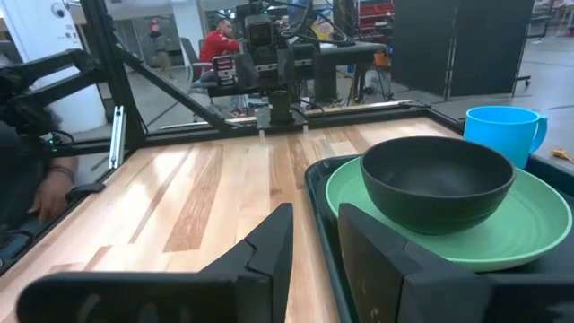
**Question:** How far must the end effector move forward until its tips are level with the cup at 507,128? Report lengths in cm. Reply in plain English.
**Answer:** The fingertips would draw level with the cup at 507,128 after a forward move of 28.2 cm.

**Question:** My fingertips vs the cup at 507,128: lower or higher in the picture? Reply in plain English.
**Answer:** In the picture, the fingertips appear lower than the cup at 507,128.

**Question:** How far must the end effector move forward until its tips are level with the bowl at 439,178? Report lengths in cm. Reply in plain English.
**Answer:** The fingertips would draw level with the bowl at 439,178 after a forward move of 23.2 cm.

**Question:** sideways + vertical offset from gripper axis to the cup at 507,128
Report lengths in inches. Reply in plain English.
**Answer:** Aligning the claw with the cup at 507,128 in the tool frame takes 11.1 in to the right and 1.5 in down.

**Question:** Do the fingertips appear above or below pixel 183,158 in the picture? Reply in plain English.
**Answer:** The fingertips appear below pixel 183,158 in the picture.

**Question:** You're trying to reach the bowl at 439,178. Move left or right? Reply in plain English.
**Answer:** With the gripper as reference, the bowl at 439,178 sits to the right.

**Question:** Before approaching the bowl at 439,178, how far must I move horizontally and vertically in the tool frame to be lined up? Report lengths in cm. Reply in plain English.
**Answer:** The alignment correction needed for the bowl at 439,178 in gripper coordinates is 17.6 cm to the right and 8.8 cm down.

